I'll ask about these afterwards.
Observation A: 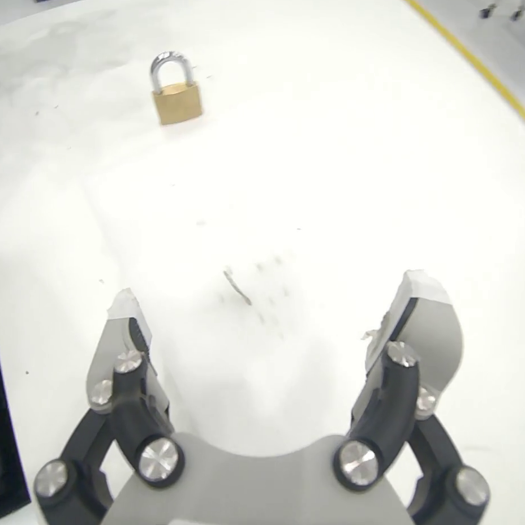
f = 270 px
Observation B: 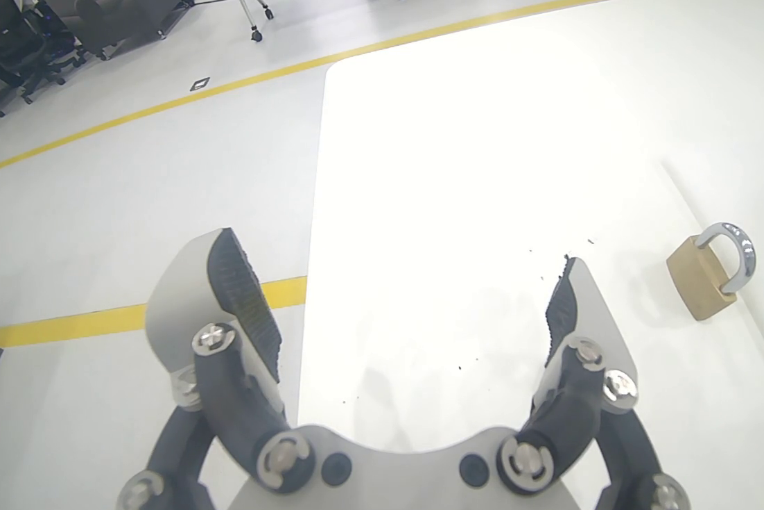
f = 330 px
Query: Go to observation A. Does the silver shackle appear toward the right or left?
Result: left
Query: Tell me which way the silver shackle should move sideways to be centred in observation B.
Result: left
